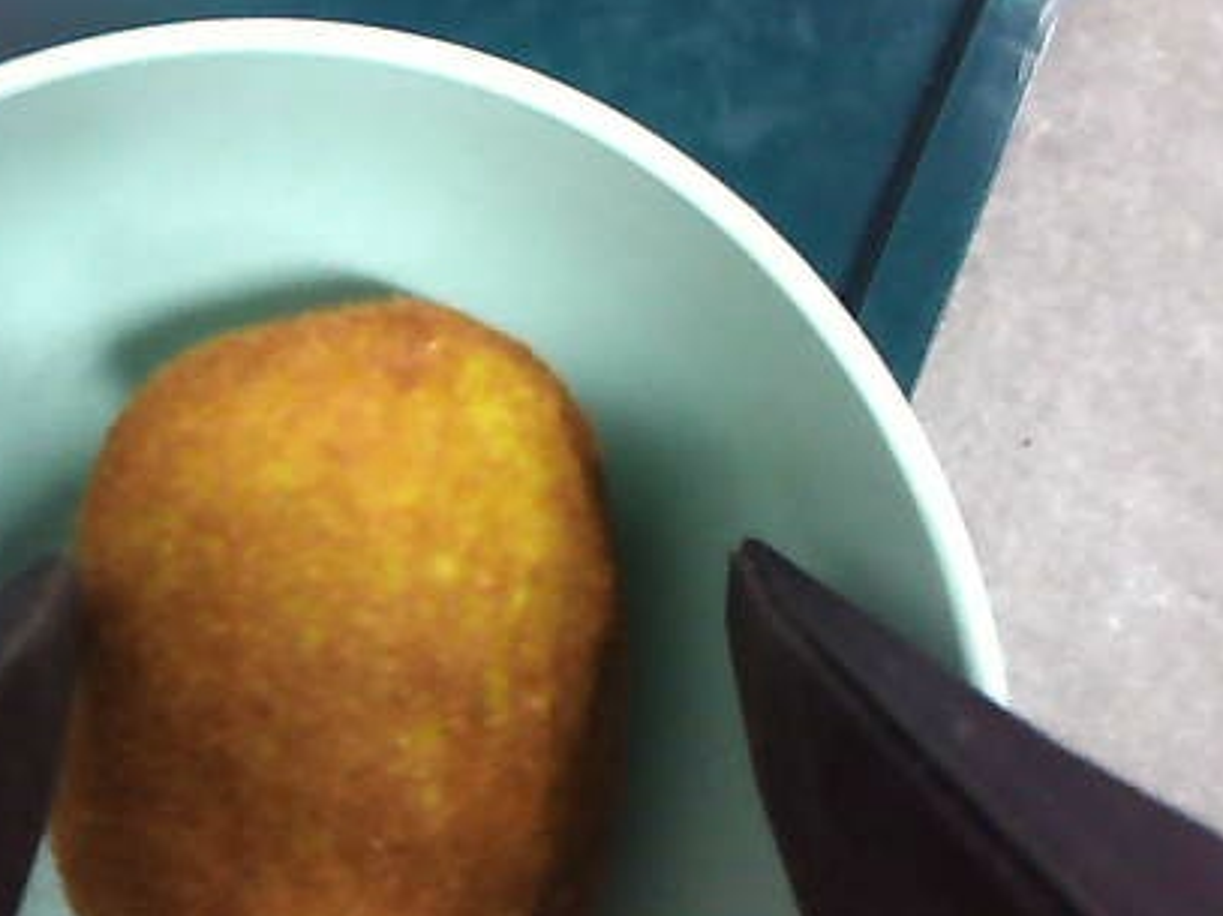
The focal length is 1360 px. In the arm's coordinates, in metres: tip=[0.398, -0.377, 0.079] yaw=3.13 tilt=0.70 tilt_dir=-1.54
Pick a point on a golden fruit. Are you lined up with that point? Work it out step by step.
Golden fruit: at (347, 647)
Spot straight below the gripper: (421, 587)
Error right in the picture ~ -0.007 m
Error up in the picture ~ -0.005 m
Picture right, in the arm's axes = (cos(yaw), sin(yaw)) = (cos(3.13), sin(3.13)) = (-1.000, 0.012)
Picture up, in the arm's axes = (-sin(yaw), cos(yaw)) = (-0.012, -1.000)
Move = error right * picture right + error up * picture up = -0.007 * (-1.000, 0.012) + (-0.005) * (-0.012, -1.000) = (0.007, 0.005) m
Target = tip + move = (0.398, -0.377) + (0.007, 0.005) = (0.405, -0.372) m
Distance to move = sqrt(0.007**2 + 0.005**2) = 0.009 m
Lined up (within 0.02 m)? 0.009 < 0.02, so yes
